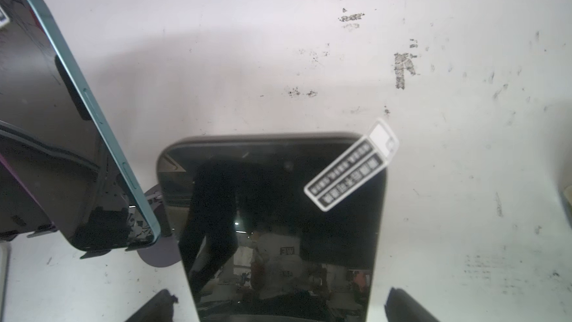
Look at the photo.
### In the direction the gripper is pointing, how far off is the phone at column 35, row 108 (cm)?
Ignoring sideways offset, the phone at column 35, row 108 is ahead of the fingertips along the tool axis by 5.8 centimetres.

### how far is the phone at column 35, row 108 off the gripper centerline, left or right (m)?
The lateral move that lines the hand up with the phone at column 35, row 108 is 0.135 metres to the left.

